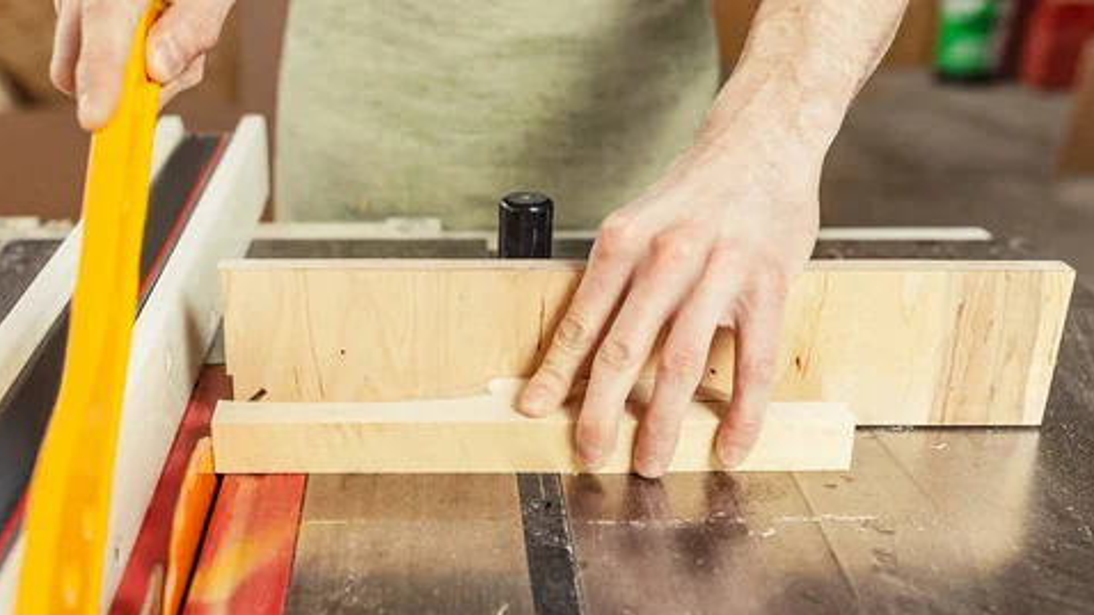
Longest side of the wooden plank on saw table at pixel (525, 302) — how long? Report lengths in metres. roughly 0.504 m
